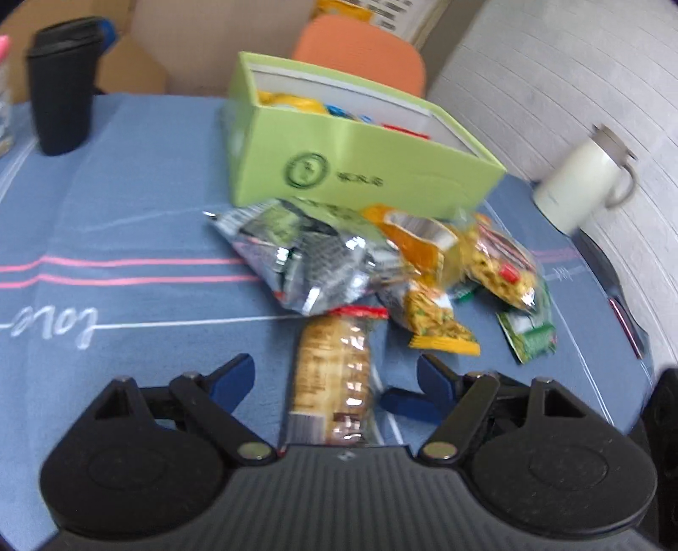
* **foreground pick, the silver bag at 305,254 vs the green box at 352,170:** The silver bag.
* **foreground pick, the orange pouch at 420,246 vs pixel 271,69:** The orange pouch at 420,246.
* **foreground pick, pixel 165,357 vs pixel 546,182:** Pixel 165,357.
